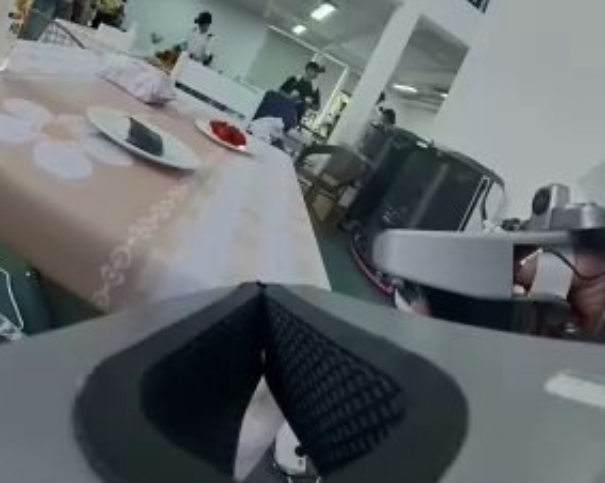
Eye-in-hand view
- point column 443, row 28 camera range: 3.01 meters
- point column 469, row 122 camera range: 2.87 meters
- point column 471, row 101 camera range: 2.90 meters
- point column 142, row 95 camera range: 0.56 meters
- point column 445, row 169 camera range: 2.05 meters
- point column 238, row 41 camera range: 4.18 meters
